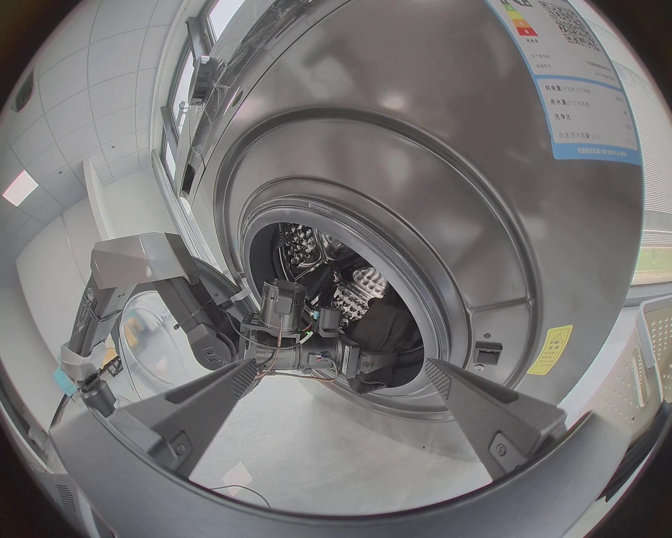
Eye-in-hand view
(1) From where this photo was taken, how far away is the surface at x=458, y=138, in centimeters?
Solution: 6.1
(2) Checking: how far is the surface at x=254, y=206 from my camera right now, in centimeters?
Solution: 19.3
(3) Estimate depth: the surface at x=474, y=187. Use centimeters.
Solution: 7.0
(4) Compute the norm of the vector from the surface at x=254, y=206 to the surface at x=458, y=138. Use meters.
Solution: 0.200
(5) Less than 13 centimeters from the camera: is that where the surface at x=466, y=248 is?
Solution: yes
